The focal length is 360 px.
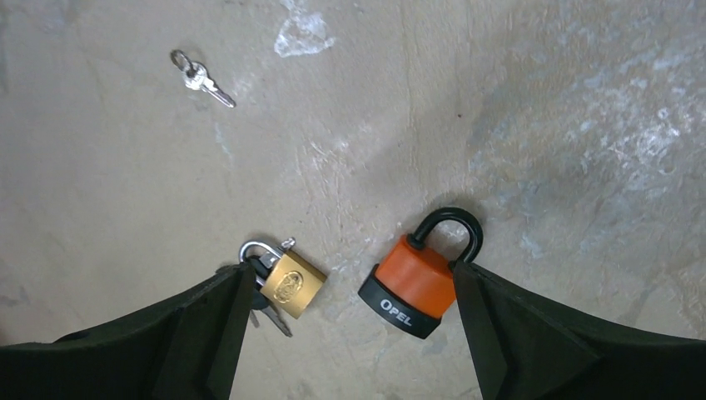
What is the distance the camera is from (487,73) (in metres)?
0.159

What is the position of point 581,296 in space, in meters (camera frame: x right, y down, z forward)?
(0.113, 0.046, 0.182)

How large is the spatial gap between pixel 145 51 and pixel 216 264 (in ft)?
0.476

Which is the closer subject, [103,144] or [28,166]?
[103,144]

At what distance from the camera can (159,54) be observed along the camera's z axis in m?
0.211

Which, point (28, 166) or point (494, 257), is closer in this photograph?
point (494, 257)

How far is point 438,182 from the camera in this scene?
18.5cm

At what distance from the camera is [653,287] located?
6.65 inches

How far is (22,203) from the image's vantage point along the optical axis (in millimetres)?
315

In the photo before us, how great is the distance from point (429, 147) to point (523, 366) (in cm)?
11.3

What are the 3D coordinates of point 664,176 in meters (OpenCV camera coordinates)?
(0.129, -0.012, 0.151)

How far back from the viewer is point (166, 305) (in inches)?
3.88

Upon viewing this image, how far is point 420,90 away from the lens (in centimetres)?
17.1

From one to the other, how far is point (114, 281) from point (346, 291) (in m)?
0.221

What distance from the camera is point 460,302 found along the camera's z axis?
144 millimetres

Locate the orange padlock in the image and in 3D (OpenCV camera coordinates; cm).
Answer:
(414, 287), at (2.8, 4.3, 18.7)

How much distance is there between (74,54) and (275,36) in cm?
15.1

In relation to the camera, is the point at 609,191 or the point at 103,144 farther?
the point at 103,144
